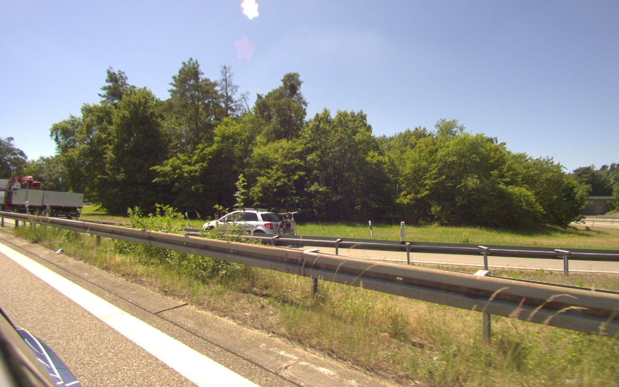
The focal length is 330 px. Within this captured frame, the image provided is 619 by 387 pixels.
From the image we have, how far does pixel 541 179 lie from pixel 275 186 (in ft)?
104

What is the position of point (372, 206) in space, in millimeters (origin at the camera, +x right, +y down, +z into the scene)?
(6431, 1328, 33466)

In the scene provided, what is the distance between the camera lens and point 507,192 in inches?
1326

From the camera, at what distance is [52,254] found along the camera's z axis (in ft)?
27.2

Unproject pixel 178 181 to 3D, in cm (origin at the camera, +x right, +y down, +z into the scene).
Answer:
(-1382, -119, 3406)

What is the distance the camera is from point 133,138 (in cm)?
3525

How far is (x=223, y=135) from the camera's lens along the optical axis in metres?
34.9

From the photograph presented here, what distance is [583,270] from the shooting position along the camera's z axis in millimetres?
10138

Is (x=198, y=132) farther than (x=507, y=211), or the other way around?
(x=198, y=132)

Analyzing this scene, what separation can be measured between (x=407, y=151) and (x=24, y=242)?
35.4 m

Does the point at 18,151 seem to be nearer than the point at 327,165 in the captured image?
No

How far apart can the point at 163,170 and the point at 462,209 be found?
34.6 metres

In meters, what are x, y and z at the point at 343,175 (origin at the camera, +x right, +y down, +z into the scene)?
(3.72, -1.90, 36.15)

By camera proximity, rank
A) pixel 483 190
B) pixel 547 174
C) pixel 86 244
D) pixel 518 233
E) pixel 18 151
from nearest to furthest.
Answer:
pixel 86 244
pixel 518 233
pixel 483 190
pixel 547 174
pixel 18 151

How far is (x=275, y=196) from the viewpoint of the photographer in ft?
119

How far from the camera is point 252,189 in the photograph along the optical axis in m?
32.9

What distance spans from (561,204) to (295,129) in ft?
110

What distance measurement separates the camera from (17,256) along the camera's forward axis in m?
8.52

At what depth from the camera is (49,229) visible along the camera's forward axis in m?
11.2

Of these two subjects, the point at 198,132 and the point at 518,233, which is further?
the point at 198,132

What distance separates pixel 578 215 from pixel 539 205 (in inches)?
567

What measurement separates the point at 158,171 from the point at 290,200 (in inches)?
555

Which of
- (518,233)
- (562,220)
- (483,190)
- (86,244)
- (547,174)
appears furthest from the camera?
(562,220)
